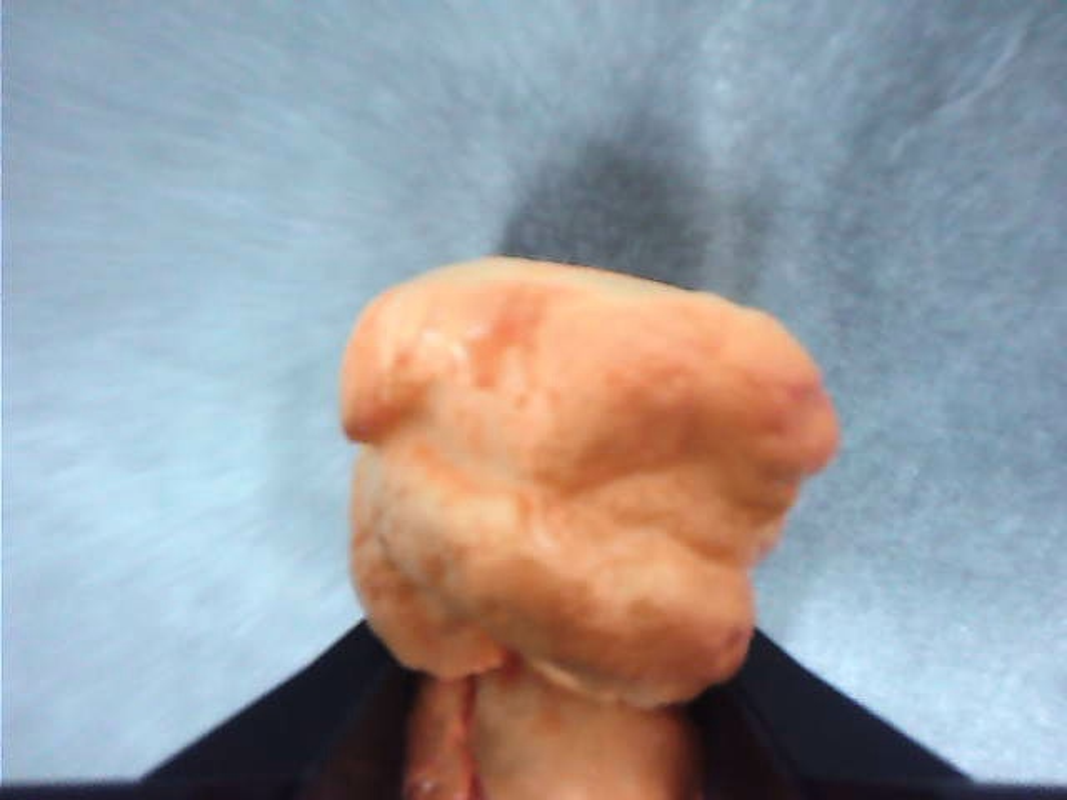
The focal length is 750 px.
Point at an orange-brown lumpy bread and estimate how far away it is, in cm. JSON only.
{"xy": [594, 440], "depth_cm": 7.0}
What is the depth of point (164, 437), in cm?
15.2
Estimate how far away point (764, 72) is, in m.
0.12
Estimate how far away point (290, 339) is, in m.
0.14
